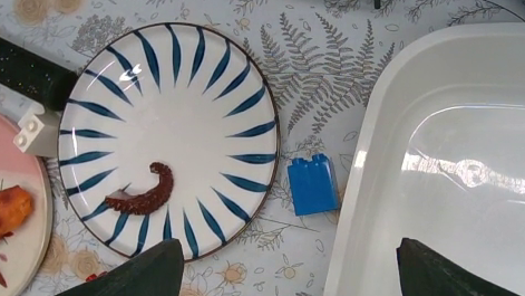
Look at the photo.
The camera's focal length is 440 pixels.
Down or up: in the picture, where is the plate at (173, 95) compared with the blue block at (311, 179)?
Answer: up
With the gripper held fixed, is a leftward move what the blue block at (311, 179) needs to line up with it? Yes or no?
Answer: Yes
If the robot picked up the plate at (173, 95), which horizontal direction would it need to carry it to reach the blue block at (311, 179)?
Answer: right
